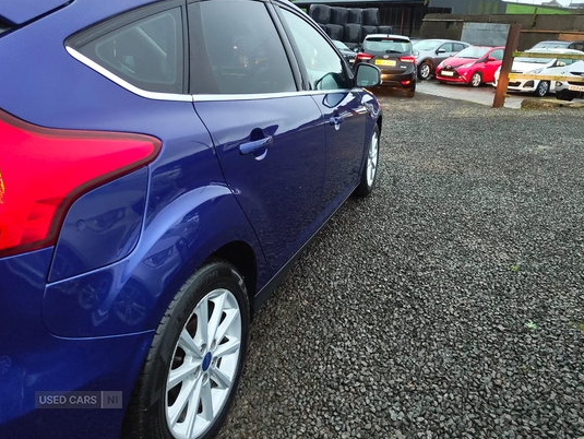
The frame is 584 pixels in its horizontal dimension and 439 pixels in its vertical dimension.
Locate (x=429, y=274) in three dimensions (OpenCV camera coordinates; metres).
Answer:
(0.93, 0.37, 3.01)

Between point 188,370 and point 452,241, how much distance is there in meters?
2.59

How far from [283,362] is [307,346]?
0.17 metres

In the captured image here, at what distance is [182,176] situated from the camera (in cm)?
137

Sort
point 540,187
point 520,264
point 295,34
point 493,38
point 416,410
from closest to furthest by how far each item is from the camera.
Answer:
1. point 416,410
2. point 295,34
3. point 520,264
4. point 540,187
5. point 493,38

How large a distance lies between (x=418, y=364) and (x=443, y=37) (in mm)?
30919

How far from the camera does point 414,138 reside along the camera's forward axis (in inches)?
284

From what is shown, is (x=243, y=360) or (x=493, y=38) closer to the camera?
(x=243, y=360)

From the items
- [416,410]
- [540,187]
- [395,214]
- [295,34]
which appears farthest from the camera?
[540,187]

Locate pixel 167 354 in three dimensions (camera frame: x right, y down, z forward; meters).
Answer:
(-0.38, 0.41, 1.36)

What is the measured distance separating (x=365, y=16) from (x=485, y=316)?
26.5m

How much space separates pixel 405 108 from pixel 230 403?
9489 millimetres

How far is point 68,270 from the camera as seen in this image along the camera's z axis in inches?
43.1

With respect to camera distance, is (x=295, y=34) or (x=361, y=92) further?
(x=361, y=92)

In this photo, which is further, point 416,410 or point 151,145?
point 416,410

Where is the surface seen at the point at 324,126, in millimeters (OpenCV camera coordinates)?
(194, -551, 2625)

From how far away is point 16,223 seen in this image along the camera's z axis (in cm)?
103

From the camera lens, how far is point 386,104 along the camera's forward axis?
10.9 m

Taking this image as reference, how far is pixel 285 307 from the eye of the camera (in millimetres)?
2658

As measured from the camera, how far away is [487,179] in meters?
5.12

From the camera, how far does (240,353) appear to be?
6.10 ft

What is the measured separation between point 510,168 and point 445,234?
2519 millimetres

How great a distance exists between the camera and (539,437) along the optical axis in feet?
5.78
